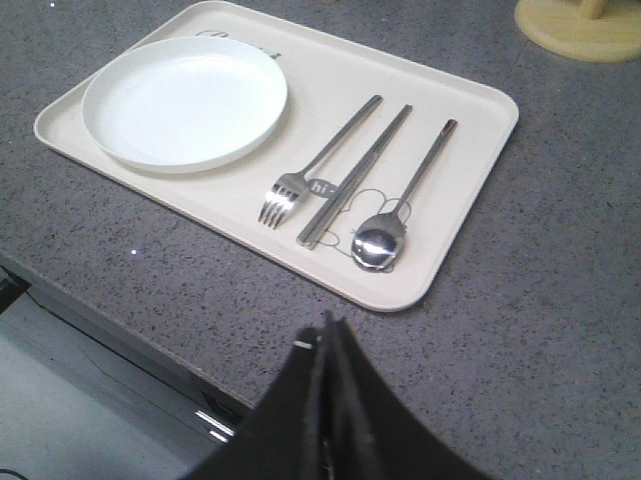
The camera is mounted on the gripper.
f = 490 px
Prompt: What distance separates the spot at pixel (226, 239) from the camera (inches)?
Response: 15.1 in

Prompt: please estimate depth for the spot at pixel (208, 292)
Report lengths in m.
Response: 0.356 m

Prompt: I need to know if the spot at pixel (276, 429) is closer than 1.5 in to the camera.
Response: nope

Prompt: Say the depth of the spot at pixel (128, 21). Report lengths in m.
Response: 0.565 m

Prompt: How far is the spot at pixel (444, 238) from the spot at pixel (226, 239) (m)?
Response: 0.168 m

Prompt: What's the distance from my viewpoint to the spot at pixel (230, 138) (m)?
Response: 0.440 m

